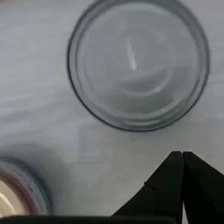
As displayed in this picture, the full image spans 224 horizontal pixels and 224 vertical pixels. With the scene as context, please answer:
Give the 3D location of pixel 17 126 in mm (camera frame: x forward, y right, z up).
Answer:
(194, -66, -11)

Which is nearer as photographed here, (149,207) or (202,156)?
(149,207)

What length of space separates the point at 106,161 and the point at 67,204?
0.142 feet

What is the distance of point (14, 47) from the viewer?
0.193 metres

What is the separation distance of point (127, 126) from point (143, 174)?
38mm

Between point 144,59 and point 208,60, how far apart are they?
0.155 feet

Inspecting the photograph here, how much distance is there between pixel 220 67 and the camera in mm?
178

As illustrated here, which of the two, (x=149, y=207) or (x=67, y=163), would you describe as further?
(x=67, y=163)

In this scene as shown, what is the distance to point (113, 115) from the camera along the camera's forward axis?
18.0cm

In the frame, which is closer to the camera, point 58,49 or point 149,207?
point 149,207

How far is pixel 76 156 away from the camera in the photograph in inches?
7.49

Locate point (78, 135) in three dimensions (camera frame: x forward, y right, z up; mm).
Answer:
(190, -23, -17)

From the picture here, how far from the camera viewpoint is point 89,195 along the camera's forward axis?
19.0cm

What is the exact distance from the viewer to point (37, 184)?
181mm

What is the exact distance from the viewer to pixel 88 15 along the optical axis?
186 millimetres

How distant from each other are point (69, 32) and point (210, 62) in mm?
103

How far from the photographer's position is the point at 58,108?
0.191 m

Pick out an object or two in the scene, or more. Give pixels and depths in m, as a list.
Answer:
- silver tin (137,60): 0.181 m
